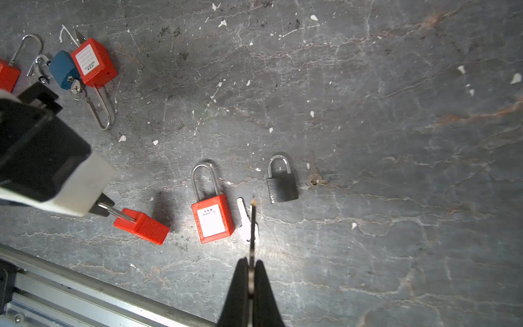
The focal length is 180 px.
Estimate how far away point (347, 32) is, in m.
0.209
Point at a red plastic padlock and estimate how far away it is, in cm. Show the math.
Location: (211, 211)
Opposite edges: (191, 206), (226, 196)
Apparent size = √((226 − 191)² + (206 − 196)²) = 36 px
Actual size ≈ 4.2 cm
Distance = focal length × actual size ÷ apparent size = 180 × 4.2 ÷ 36 = 21.0 cm
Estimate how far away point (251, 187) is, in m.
0.225
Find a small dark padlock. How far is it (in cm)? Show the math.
Location: (282, 184)
Opposite edges: (267, 181), (293, 175)
Apparent size = √((293 − 267)² + (181 − 175)²) = 27 px
Actual size ≈ 3.0 cm
Distance = focal length × actual size ÷ apparent size = 180 × 3.0 ÷ 27 = 20.0 cm
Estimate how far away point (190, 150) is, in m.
0.240
